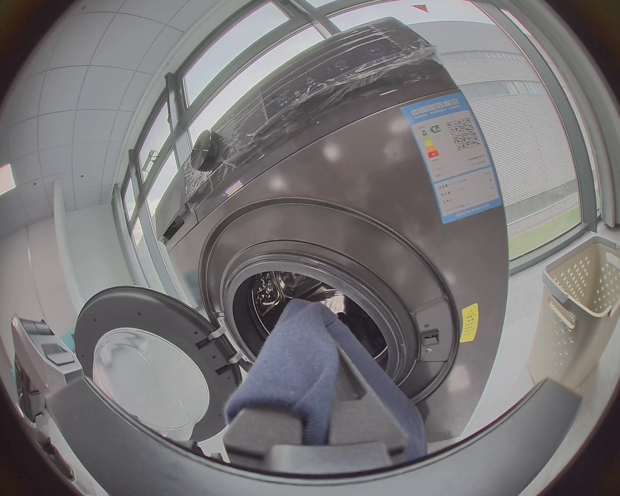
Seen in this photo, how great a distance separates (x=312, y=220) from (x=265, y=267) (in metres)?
0.093

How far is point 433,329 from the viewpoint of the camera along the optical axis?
15.8 centimetres

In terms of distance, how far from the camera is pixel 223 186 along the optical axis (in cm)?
20.1

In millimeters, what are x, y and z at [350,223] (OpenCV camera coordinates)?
(40, -23, 163)

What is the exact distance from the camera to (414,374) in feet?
0.593

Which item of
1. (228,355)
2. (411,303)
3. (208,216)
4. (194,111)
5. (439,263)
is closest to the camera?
(439,263)

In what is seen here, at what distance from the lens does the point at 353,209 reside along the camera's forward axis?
155mm

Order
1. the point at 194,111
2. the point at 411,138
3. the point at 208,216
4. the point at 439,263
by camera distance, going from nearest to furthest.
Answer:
1. the point at 411,138
2. the point at 439,263
3. the point at 208,216
4. the point at 194,111

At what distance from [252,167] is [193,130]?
1761mm

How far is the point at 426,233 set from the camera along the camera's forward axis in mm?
134

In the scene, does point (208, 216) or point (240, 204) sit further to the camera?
point (208, 216)

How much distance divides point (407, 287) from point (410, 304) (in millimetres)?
25

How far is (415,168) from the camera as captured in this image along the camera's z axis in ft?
0.399

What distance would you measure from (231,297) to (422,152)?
1.093 feet

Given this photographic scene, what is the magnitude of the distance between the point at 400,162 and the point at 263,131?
14.1 centimetres

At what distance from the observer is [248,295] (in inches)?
13.61

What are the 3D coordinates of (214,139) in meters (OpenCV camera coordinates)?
(-0.128, -0.143, 0.179)

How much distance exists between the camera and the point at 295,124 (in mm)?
143

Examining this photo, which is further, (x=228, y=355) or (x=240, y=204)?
(x=228, y=355)

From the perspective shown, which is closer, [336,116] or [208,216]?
[336,116]

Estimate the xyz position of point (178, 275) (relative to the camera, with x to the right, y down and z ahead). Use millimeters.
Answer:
(-330, 70, 347)

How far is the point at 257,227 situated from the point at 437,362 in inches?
11.91

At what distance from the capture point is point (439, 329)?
15.4 cm
